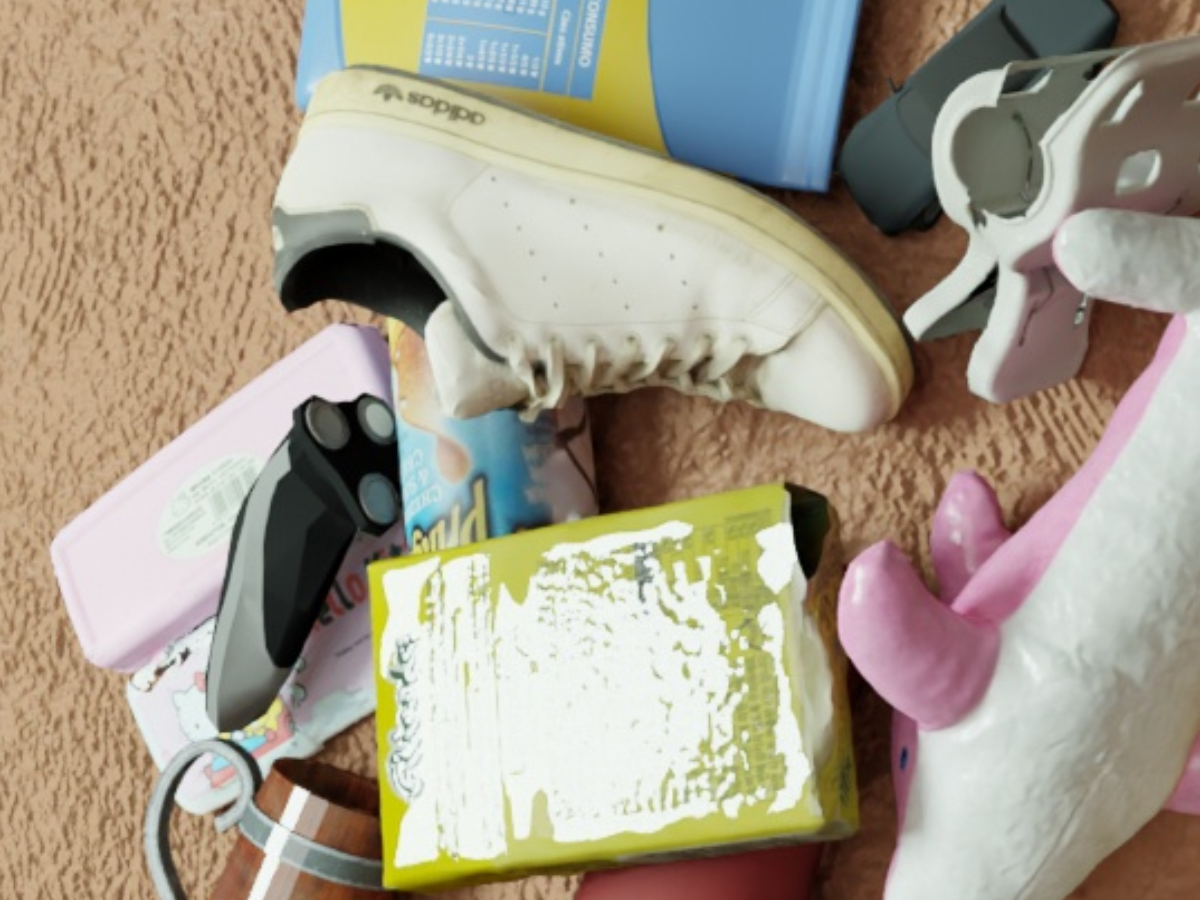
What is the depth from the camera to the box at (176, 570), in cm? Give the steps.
Edges: (61, 598), (390, 365)
Real size across the view ~ 17.5 cm
Apparent size = sqrt((390 - 61)**2 + (598 - 365)**2) = 403 px
Focal length ~ 2050 px
Depth = focal length * real size / apparent size = 2050 * 17.5 / 403 = 89.0 cm
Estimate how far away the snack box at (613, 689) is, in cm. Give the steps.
Edges: (375, 717), (842, 659)
Real size across the view ~ 16.2 cm
Apparent size = sqrt((842 - 375)**2 + (717 - 659)**2) = 471 px
Depth = focal length * real size / apparent size = 2050 * 16.2 / 471 = 70.5 cm
